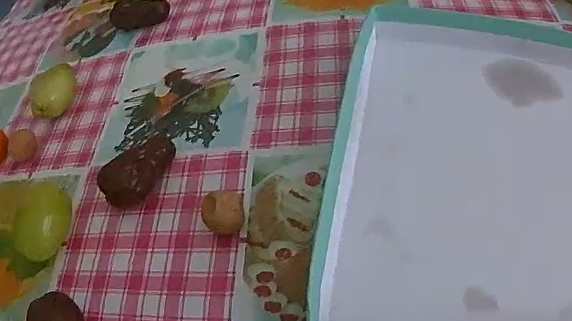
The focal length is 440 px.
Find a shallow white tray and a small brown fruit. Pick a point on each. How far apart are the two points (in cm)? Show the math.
Shallow white tray: at (559, 187), depth ≈ 23.5 cm
Small brown fruit: at (222, 209), depth ≈ 22.7 cm
Difference in the image plane ≈ 19.6 cm
Depth difference = 23.5 - 22.7 = 0.8 cm
Distance = sqrt(difference in the image plane^2 + depth difference^2) = sqrt(19.6^2 + 0.8^2) = 19.6 cm
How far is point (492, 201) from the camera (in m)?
0.235
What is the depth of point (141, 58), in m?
0.329
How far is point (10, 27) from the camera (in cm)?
41.3
